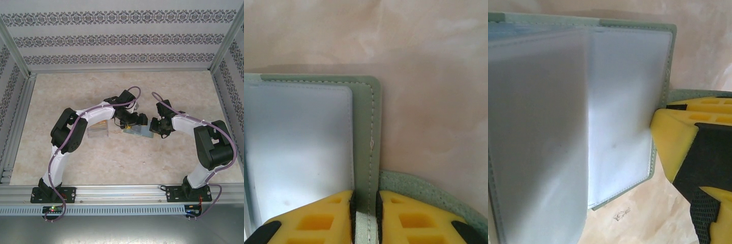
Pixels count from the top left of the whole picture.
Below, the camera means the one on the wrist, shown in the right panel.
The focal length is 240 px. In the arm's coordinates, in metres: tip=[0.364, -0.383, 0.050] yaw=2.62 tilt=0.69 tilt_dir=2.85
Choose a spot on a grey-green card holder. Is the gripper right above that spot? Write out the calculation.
Grey-green card holder: pixel (631, 28)
Going straight down, the gripper lands at: (569, 182)
Error right in the image ≈ 0.046 m
Error up in the image ≈ 0.063 m
Image right, in the arm's axes = (cos(yaw), sin(yaw)) = (cos(2.62), sin(2.62)) = (-0.867, 0.498)
Image up, in the arm's axes = (-sin(yaw), cos(yaw)) = (-0.498, -0.867)
Move = error right * image right + error up * image up = 0.046 * (-0.867, 0.498) + 0.063 * (-0.498, -0.867) = (-0.071, -0.032) m
Target = tip + move = (0.364, -0.383) + (-0.071, -0.032) = (0.293, -0.415) m
Length of the move = sqrt((-0.071)^2 + (-0.032)^2) = 0.078 m
Lined up (within 0.02 m)? 0.078 >= 0.02, so no
